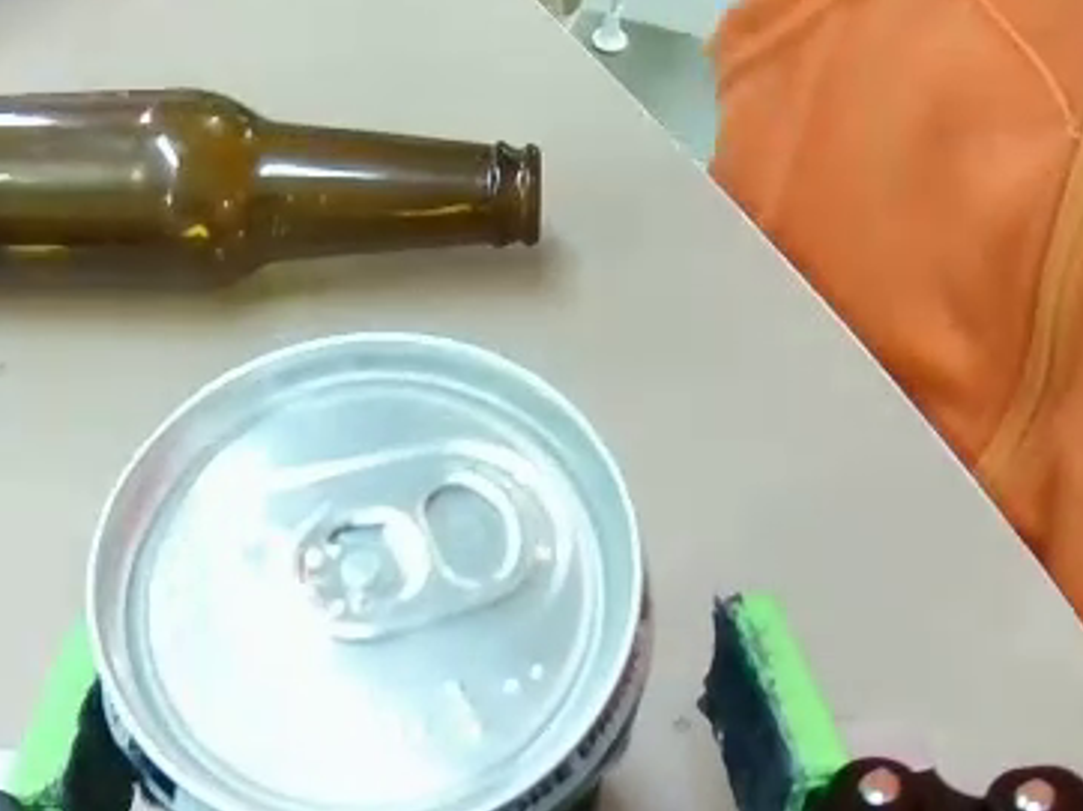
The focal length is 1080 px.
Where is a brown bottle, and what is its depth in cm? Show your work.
Location: (169, 193)
Edges: (185, 91), (185, 288)
Span in pixels = 288 - 91 = 197 px
True span: about 5.1 cm
Depth = focal length * true span / span in pixels = 1080 * 5.1 / 197 = 28.0 cm
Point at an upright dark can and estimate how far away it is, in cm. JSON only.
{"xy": [369, 582], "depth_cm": 10.3}
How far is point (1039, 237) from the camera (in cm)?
20.8
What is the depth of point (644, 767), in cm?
20.6
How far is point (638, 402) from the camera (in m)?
0.262
